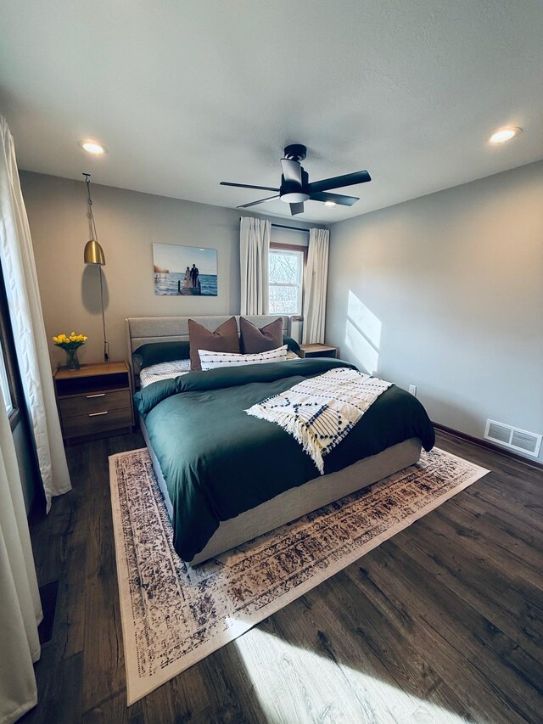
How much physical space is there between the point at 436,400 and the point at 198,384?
2.73m

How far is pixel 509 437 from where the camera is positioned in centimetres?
284

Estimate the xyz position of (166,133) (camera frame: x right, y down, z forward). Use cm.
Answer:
(-75, -164, 211)

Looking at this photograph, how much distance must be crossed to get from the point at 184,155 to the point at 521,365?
11.6 ft

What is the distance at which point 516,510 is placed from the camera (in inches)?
84.8

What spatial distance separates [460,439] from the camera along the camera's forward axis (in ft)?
10.5

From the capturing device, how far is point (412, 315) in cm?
359

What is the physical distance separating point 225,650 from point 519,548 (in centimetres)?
182

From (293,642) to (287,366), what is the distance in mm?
1965

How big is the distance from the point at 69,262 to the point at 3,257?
1.41 meters

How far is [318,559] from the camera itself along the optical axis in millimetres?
1710

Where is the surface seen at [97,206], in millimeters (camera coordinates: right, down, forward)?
(-1854, -1659, 3143)

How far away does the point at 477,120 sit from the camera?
74.8 inches

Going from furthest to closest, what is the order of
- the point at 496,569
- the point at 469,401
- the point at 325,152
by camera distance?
the point at 469,401 > the point at 325,152 > the point at 496,569

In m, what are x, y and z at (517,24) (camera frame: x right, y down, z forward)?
(1.04, -1.43, 1.25)

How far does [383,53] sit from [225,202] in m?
2.54

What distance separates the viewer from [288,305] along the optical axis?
15.3 feet

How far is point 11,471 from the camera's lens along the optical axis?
1.19 m

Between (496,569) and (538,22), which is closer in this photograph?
(538,22)

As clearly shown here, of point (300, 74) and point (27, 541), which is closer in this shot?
point (27, 541)

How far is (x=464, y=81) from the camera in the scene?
157cm

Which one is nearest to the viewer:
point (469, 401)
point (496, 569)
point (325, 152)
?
point (496, 569)
